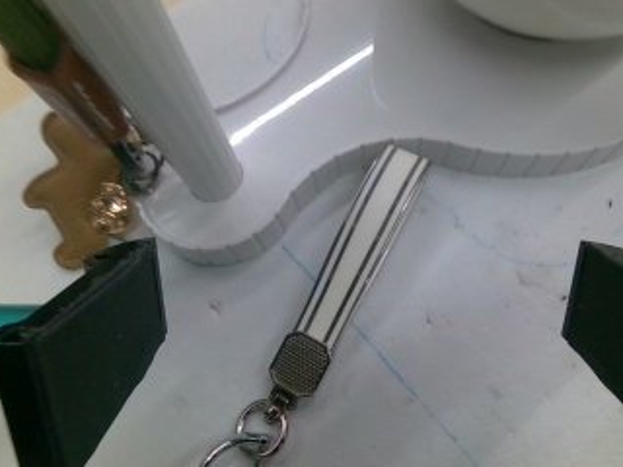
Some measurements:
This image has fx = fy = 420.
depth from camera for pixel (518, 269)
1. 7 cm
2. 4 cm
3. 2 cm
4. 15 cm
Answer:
4
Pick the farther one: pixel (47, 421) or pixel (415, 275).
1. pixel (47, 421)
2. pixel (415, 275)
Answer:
2
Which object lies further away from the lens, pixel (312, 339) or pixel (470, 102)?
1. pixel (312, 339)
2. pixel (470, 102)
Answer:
2
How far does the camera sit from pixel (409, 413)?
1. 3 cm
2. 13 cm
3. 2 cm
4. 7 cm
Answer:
2
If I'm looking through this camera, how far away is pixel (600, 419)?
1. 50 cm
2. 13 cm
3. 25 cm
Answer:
2
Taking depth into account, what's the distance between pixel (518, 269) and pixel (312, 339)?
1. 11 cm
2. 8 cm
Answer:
2
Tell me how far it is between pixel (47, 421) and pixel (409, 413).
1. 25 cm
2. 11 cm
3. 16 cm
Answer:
2
